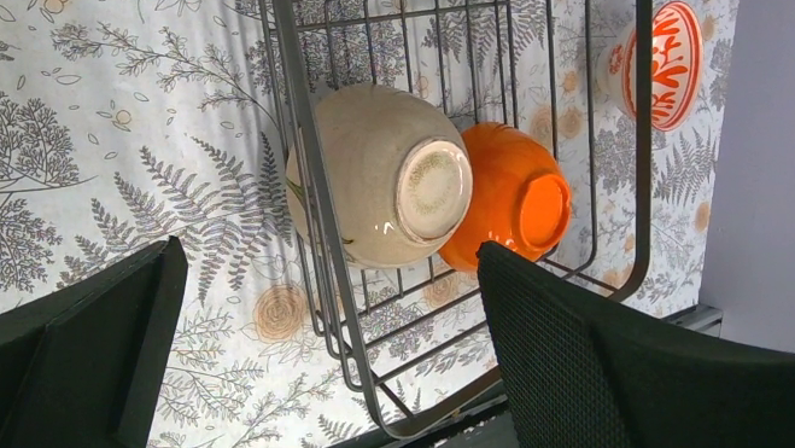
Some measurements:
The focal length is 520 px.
The plain beige bowl at pixel (383, 175) stays put; if you carried the plain orange bowl at pixel (509, 202) there, would you move it right or left across the image?

Left.

Would the gripper's fingertips pass the plain beige bowl at pixel (383, 175) on a forward move of 190 millimeters?

Yes.

